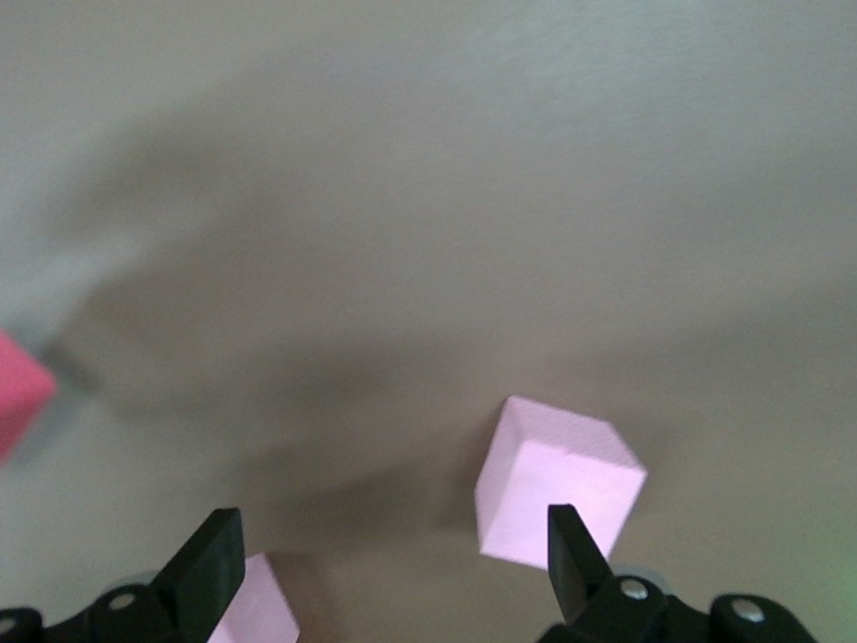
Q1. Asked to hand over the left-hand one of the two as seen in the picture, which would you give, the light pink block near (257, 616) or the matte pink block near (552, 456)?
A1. the light pink block

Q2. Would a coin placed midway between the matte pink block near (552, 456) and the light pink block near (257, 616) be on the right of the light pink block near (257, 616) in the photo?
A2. yes

